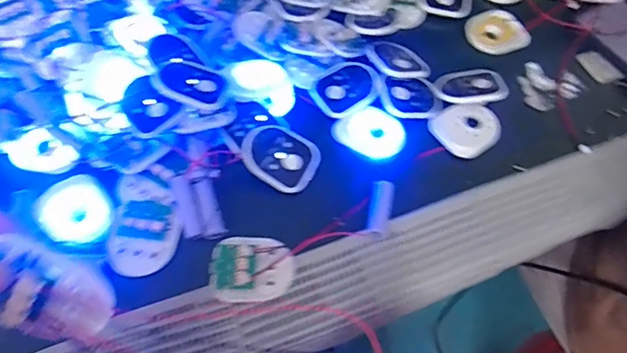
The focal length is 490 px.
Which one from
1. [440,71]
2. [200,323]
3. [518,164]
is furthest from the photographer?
[440,71]

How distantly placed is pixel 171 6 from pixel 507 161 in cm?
33.6

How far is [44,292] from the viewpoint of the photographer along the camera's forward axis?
0.203 m

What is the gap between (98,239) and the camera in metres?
0.361

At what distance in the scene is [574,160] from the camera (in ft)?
1.396

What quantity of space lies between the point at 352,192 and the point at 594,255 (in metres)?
0.275

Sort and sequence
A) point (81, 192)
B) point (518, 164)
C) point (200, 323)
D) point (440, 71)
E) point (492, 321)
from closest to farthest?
1. point (200, 323)
2. point (81, 192)
3. point (518, 164)
4. point (440, 71)
5. point (492, 321)

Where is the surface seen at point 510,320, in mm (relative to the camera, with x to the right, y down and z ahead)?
(397, 289, 979)

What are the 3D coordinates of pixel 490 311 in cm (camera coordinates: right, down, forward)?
(36.0, 27.4, 98.9)

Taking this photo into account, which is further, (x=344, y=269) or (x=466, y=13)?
(x=466, y=13)

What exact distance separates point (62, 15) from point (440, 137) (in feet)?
1.175

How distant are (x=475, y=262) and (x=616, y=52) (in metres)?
0.284

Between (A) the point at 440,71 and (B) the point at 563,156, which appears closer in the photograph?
(B) the point at 563,156

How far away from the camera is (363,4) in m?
0.488

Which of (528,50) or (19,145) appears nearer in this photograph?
(19,145)

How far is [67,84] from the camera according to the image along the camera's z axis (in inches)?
15.51

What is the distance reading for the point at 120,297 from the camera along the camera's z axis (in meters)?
0.346

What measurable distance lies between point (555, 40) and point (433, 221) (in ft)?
0.824

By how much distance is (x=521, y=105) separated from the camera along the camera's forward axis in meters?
0.455

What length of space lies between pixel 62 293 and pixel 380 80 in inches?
12.42

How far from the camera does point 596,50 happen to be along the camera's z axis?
19.18 inches

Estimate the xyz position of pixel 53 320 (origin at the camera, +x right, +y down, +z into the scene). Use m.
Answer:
(-0.116, 0.064, 0.217)

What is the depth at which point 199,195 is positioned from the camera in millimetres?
378
